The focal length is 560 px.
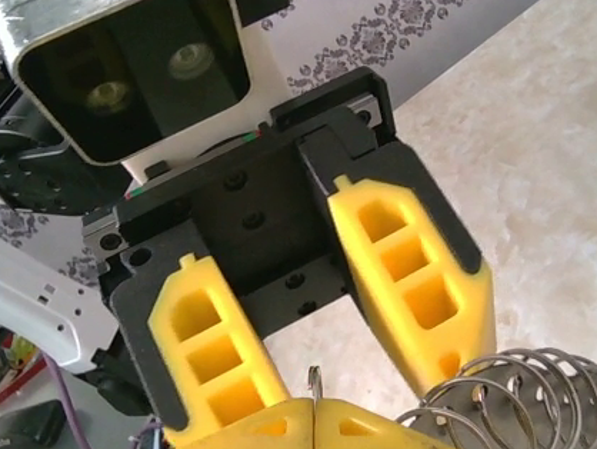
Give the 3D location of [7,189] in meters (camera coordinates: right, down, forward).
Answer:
(-0.132, -0.016, 0.258)

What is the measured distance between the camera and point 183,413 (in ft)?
0.390

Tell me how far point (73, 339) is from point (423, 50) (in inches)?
21.24

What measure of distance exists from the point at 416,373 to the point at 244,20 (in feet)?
0.285

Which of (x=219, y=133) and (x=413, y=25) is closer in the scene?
(x=219, y=133)

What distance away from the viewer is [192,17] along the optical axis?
0.346ft

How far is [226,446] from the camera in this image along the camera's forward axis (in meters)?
0.075

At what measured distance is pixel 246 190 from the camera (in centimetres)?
15.3

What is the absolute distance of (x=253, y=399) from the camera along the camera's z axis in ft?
0.405

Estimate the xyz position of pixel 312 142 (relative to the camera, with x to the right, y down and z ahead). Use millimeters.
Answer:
(4, -22, 149)

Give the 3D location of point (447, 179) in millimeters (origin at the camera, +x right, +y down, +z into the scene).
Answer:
(151, -46, 563)

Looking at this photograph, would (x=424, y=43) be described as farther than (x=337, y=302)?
Yes

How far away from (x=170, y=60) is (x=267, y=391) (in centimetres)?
7.1

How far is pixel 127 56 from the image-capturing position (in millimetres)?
106

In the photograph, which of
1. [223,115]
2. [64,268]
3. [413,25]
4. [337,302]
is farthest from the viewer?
[64,268]

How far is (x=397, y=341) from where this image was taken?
0.407ft

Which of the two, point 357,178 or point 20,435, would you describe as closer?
point 357,178

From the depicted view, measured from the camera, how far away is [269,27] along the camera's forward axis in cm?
68.5

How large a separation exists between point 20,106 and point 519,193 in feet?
1.303

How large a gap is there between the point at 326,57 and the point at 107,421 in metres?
0.526

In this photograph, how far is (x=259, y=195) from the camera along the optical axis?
0.156 meters

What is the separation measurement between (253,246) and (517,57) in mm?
548

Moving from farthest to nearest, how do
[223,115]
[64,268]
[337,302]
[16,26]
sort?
[64,268] → [337,302] → [223,115] → [16,26]
